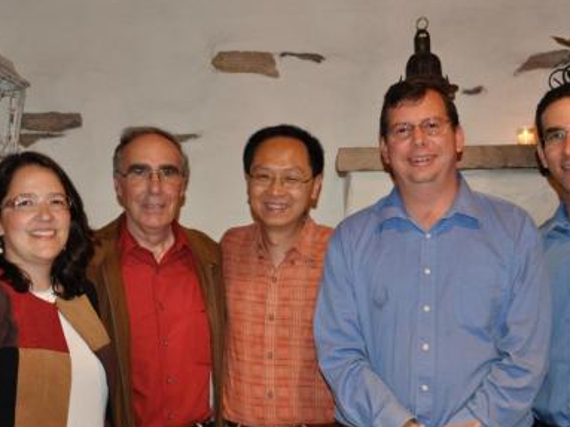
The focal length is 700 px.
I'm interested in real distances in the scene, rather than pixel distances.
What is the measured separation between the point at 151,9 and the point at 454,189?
72.2 inches

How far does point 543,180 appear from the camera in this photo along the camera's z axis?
247cm

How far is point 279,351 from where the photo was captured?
186 centimetres

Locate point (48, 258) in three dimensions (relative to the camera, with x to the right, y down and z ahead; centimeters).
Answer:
(-52, 10, 156)

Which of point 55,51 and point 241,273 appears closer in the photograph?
point 241,273

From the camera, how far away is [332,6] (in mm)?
2969

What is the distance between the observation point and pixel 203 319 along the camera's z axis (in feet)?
6.31

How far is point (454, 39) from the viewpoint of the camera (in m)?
2.92

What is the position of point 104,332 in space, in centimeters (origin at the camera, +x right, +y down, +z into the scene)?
(-41, 27, 162)

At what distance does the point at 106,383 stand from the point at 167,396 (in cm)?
29

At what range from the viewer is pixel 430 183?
1.65 metres

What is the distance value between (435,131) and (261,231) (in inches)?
24.1

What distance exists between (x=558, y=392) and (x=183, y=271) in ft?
3.40

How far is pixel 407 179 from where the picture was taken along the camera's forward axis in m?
1.67

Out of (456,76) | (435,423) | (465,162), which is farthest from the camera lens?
(456,76)

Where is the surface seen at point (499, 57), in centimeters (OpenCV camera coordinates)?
(88, -64, 291)

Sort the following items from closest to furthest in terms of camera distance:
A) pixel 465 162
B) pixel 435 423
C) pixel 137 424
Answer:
pixel 435 423 < pixel 137 424 < pixel 465 162

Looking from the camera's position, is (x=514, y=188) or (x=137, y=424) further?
(x=514, y=188)

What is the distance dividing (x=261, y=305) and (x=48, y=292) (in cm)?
57

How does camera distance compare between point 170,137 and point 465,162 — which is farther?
point 465,162

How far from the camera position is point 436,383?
155 centimetres

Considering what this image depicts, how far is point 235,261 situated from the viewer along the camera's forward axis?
2.04m

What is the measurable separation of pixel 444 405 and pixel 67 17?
2345 millimetres
